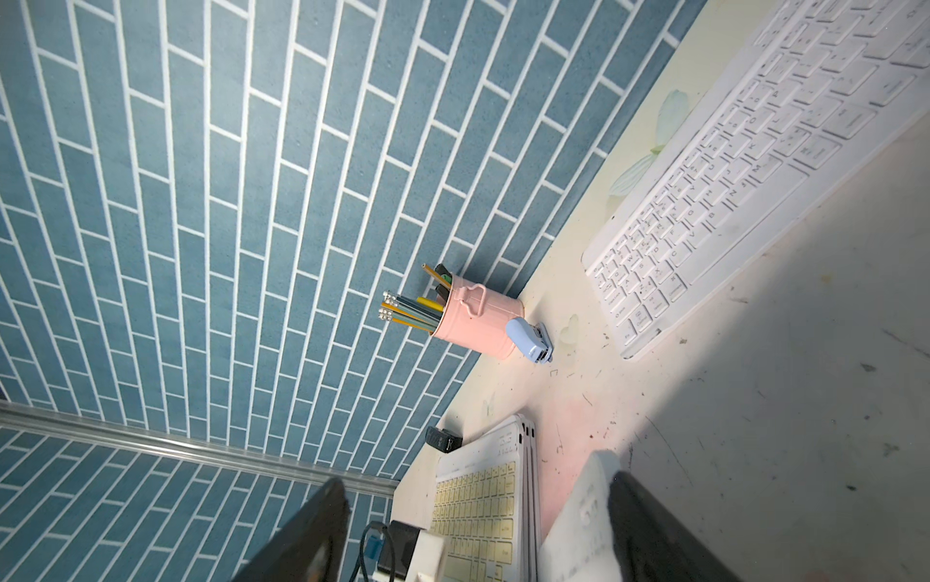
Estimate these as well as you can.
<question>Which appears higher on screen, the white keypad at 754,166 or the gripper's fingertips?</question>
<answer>the white keypad at 754,166</answer>
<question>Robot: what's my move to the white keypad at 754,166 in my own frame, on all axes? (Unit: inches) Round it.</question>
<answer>8 to the right, then 3 up, then 7 forward</answer>
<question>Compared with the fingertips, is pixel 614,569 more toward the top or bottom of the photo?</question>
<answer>bottom</answer>
